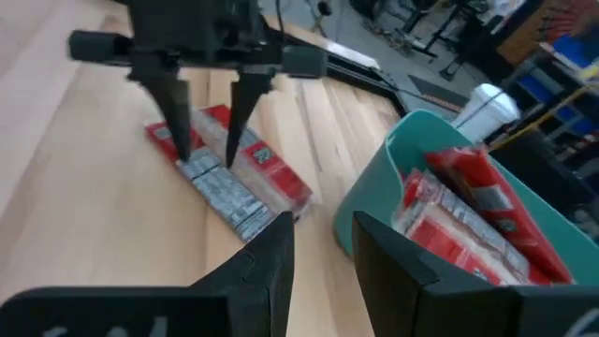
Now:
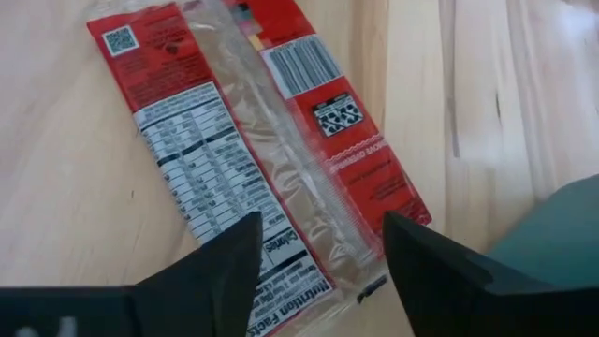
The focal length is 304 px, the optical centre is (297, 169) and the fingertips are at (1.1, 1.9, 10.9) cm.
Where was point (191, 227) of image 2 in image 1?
[212, 201]
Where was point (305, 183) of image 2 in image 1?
[256, 181]
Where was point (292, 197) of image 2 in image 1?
[251, 186]
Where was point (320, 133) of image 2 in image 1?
[257, 162]
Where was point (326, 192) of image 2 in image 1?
[266, 183]
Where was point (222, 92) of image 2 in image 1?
[211, 149]
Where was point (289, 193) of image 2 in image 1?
[250, 185]
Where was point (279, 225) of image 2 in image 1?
[248, 197]
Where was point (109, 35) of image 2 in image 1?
[156, 131]
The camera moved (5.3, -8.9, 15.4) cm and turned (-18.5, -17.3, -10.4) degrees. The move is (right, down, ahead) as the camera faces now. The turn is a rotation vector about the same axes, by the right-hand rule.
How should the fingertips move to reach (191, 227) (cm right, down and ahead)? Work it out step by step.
Same point in image 1: (212, 201)
Lens distortion: small
Corrected for the turn = (212, 201) rotated by (18.5, 17.3, 10.4) degrees = (310, 95)
Parallax in y = 95 − 227 = -132 px
Pixels from centre = 95 − 169 = -74 px
Depth = (focal length × move down − pixels from centre × move ahead) ÷ parallax = (304 × (-8.9) − (-74) × 15.4) ÷ (-132) = (-2705.6 − (-1139.6)) ÷ (-132) = -1566 ÷ (-132) = 11.9 cm
Right of the camera = (x − centre x) × depth ÷ focal length = (191 − 297) × 11.9 ÷ 304 = -4.1 cm
Down from the camera = (y − centre y) × depth ÷ focal length = (227 − 169) × 11.9 ÷ 304 = 2.3 cm
From the fingertips = (right, down, depth) − fingertips = (-4.1, 2.3, 11.9) − (1.1, 1.9, 10.9) = (-5.2, 0.4, 1.0) cm
If I closed now, would that point be between the fingertips? no
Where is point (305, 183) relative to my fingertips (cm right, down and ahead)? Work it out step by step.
Same point in image 1: (256, 181)
Lens distortion: small
Corrected for the turn = (256, 181) rotated by (18.5, 17.3, 10.4) degrees = (357, 81)
Parallax in y = 81 − 183 = -102 px
Pixels from centre = 81 − 169 = -88 px
Depth = (focal length × move down − pixels from centre × move ahead) ÷ parallax = (304 × (-8.9) − (-88) × 15.4) ÷ (-102) = (-2705.6 − (-1355.2)) ÷ (-102) = -1350.4 ÷ (-102) = 13.2 cm
Right of the camera = (x − centre x) × depth ÷ focal length = (305 − 297) × 13.2 ÷ 304 = 0.3 cm
Down from the camera = (y − centre y) × depth ÷ focal length = (183 − 169) × 13.2 ÷ 304 = 0.6 cm
From the fingertips = (right, down, depth) − fingertips = (0.3, 0.6, 13.2) − (1.1, 1.9, 10.9) = (-0.8, -1.3, 2.3) cm
If I closed now, would that point be between the fingertips? no
